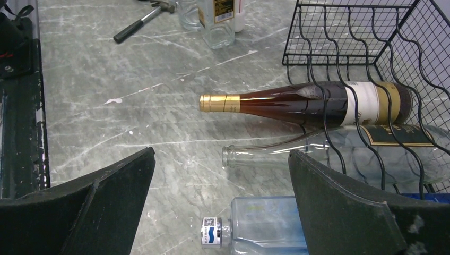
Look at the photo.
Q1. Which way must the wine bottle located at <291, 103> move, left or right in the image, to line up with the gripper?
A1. left

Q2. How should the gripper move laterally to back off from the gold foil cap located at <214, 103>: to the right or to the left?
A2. right

